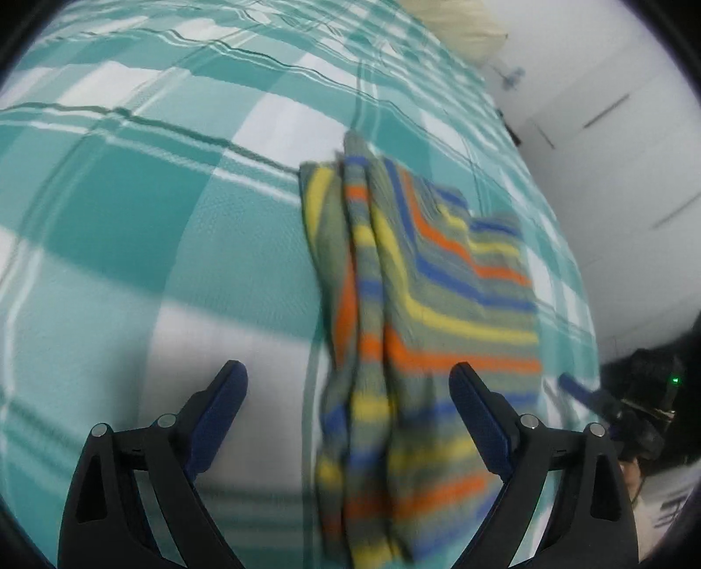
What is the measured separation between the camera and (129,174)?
9.1 cm

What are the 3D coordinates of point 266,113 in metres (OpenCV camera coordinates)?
(-0.054, -0.122, 0.151)

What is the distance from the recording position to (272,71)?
179 millimetres

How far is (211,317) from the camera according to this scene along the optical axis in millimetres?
97

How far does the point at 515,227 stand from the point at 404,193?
14.6cm

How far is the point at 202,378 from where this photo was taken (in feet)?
0.283

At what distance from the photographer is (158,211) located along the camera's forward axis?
3.78 inches

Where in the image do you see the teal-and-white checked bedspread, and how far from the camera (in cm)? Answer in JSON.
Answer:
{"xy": [132, 227], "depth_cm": 8.7}

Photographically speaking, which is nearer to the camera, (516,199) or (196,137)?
(196,137)

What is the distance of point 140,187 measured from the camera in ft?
0.306

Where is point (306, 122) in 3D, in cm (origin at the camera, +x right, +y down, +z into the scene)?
(-2.9, -12.1, 16.5)

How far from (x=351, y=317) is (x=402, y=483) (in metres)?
0.081

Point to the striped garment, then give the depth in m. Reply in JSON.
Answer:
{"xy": [421, 306], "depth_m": 0.143}

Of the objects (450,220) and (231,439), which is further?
(450,220)

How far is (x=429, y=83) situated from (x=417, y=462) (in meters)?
0.719

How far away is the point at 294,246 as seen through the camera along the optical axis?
12.6 cm

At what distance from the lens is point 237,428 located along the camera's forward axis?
0.280 feet

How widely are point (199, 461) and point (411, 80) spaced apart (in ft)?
1.986

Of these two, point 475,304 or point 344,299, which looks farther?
point 475,304
